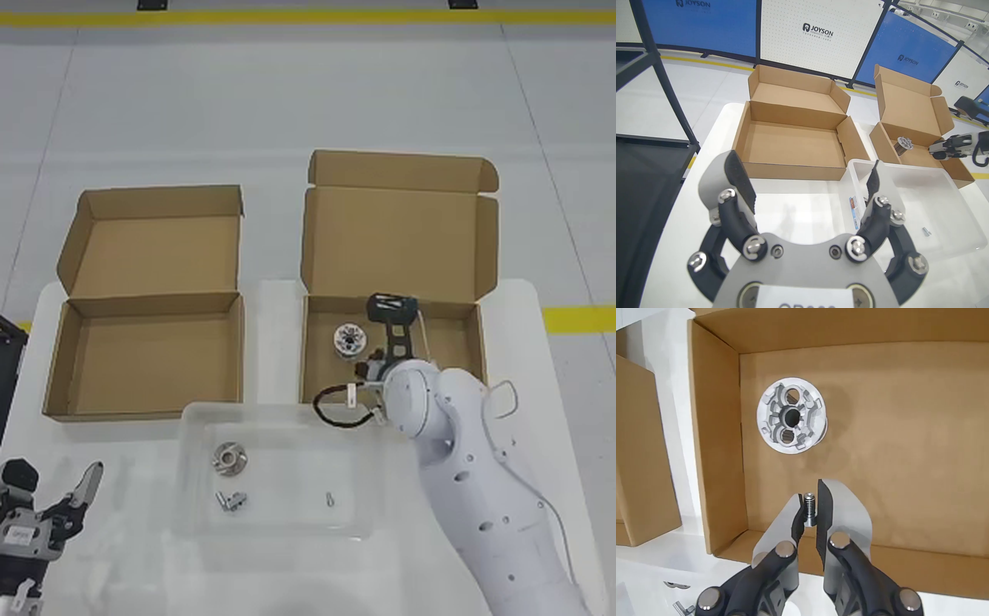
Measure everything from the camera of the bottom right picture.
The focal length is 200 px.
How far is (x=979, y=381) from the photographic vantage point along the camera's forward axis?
0.170m

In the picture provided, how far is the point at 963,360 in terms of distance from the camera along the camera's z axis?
0.568 ft

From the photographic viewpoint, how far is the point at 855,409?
8.24 inches

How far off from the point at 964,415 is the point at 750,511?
25.5cm

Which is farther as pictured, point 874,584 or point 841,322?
point 841,322

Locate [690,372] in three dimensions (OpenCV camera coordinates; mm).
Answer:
(-92, -73, 176)

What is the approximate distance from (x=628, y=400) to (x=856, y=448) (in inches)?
9.97

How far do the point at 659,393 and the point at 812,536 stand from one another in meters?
0.267

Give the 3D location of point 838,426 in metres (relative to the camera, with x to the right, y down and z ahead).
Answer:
(0.038, -0.036, 0.216)

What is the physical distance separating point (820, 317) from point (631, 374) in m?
0.216

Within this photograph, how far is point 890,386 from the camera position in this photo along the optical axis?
19.6 centimetres

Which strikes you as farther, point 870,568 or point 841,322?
point 841,322

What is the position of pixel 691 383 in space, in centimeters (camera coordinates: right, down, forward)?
(-9.2, -6.4, 17.7)

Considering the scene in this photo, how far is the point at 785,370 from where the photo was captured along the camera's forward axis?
22.7 centimetres

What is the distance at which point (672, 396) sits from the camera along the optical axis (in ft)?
0.921

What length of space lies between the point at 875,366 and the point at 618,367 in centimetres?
26.6

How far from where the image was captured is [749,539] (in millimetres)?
233

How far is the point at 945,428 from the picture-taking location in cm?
18.3

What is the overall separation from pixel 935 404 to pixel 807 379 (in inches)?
5.19

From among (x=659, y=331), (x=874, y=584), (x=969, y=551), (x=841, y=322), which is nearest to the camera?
(x=874, y=584)

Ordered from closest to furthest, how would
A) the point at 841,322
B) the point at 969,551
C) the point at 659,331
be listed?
the point at 841,322
the point at 969,551
the point at 659,331

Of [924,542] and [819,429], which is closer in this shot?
[819,429]

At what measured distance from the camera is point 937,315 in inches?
5.45
